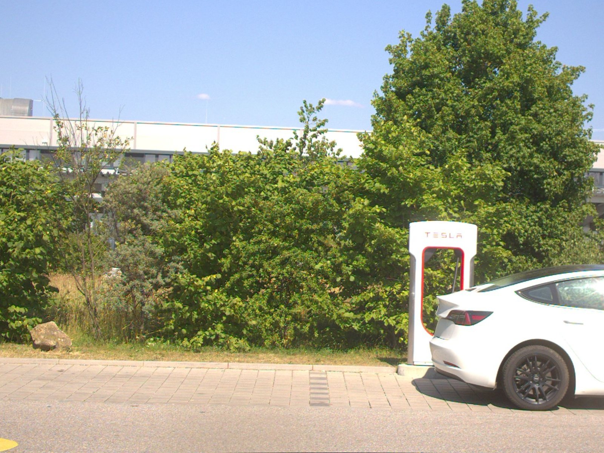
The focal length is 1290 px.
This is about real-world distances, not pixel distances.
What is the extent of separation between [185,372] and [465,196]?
4781mm

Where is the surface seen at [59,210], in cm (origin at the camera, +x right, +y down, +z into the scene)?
(-335, -21, 1795)

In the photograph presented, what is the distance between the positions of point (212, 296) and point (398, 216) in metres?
2.73

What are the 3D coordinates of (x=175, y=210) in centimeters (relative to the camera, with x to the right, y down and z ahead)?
(-175, -22, 1791)

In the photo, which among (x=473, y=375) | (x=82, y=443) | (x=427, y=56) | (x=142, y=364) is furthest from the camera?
(x=427, y=56)

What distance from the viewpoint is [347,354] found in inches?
679

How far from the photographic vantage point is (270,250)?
57.6ft

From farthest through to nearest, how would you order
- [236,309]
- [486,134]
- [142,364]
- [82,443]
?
[486,134], [236,309], [142,364], [82,443]

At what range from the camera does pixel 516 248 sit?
17.8 m

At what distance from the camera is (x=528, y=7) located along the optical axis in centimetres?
2068

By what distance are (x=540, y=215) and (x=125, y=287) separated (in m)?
6.58

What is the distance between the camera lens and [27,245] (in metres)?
17.8

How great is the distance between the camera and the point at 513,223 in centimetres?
1977

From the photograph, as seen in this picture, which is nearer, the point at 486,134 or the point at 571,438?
the point at 571,438

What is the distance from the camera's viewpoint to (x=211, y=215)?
17.6m

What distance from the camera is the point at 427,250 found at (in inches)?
600

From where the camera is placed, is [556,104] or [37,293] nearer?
[37,293]

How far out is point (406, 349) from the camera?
57.6 feet

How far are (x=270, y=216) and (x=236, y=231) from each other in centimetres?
51

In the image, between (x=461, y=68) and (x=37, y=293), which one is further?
(x=461, y=68)

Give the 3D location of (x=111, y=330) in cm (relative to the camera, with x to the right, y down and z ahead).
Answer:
(-267, 145, 1818)

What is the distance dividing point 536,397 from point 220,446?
4329mm

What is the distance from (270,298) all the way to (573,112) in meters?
5.70
